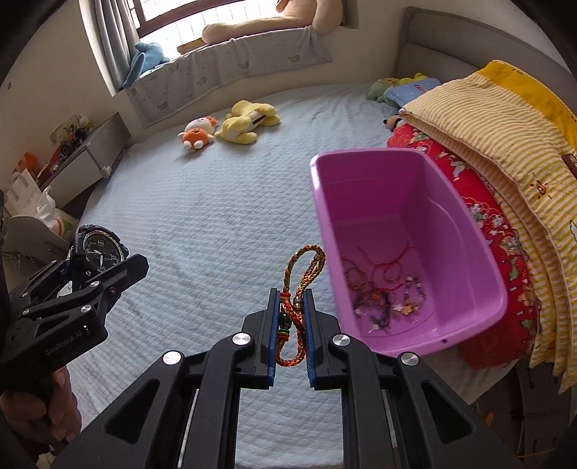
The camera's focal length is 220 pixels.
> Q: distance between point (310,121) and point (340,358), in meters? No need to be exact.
~0.93 m
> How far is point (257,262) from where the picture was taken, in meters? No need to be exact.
~0.49 m
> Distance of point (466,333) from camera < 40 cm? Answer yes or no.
Yes
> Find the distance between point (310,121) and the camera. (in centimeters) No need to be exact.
~81 cm
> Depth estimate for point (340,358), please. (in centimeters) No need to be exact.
~7 cm
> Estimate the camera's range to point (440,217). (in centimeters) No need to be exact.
~35 cm
